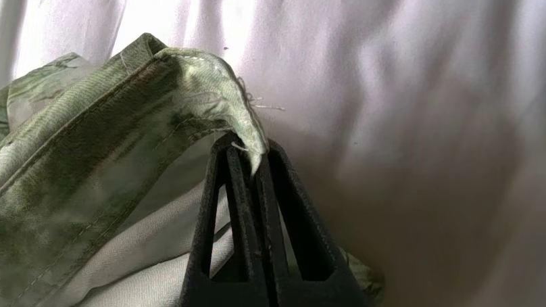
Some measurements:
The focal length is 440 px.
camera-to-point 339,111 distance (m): 0.18
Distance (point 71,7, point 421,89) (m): 0.17
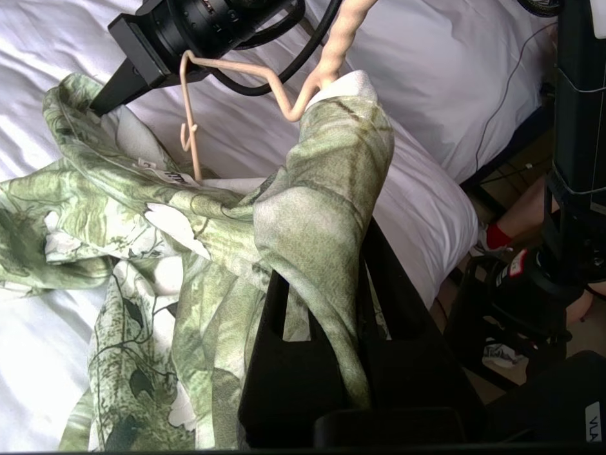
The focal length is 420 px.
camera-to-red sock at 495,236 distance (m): 1.50
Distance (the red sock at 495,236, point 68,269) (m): 1.47
